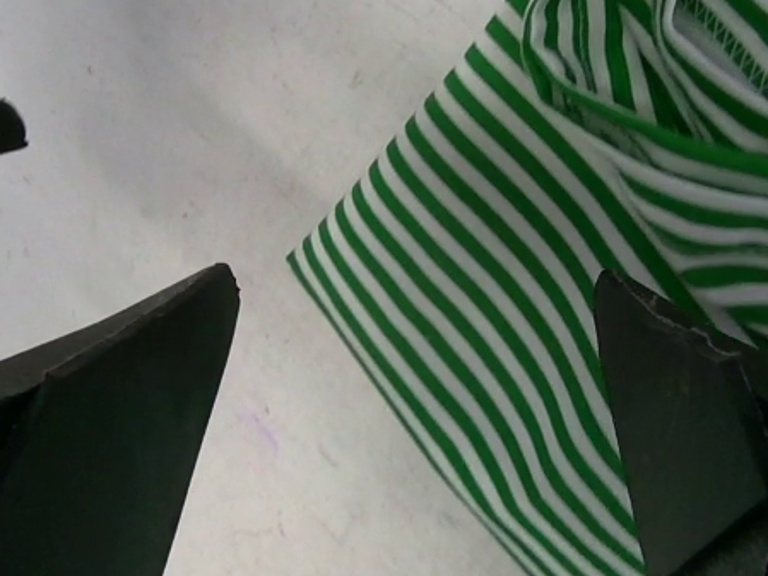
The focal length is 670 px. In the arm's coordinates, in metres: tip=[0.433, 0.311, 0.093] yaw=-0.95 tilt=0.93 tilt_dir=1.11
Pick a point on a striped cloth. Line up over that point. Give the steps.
Striped cloth: at (720, 105)
Where the gripper would land: (520, 251)
Gap right in the image ≈ 0.053 m
Gap up in the image ≈ 0.040 m
Image right, in the arm's axes = (cos(yaw), sin(yaw)) = (cos(-0.95), sin(-0.95)) = (0.582, -0.813)
Image up, in the arm's axes = (-sin(yaw), cos(yaw)) = (0.813, 0.582)
Move = gap right * image right + gap up * image up = 0.053 * (0.582, -0.813) + 0.040 * (0.813, 0.582) = (0.063, -0.020) m
Target = tip + move = (0.433, 0.311) + (0.063, -0.020) = (0.496, 0.291) m
Length of the move = sqrt(0.063^2 + (-0.020)^2) = 0.066 m
Lined up before the move (within 0.02 m)? 0.066 >= 0.02, so no
